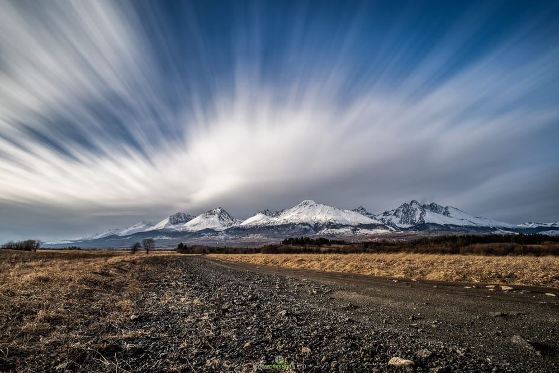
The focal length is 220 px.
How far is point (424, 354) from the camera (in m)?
4.875
